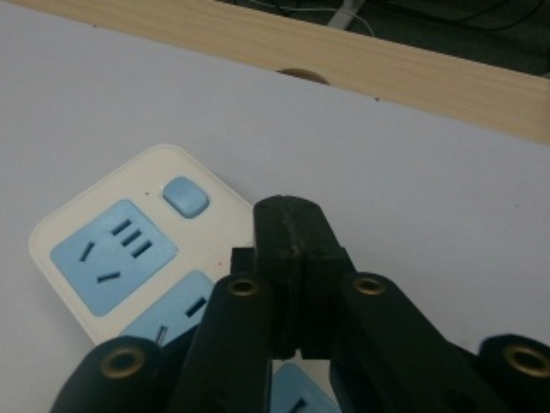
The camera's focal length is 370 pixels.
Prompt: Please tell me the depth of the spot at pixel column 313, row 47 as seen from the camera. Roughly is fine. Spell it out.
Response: Eleven inches.

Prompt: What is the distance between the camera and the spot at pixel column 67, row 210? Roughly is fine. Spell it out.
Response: Five inches.

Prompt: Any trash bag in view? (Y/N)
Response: N.

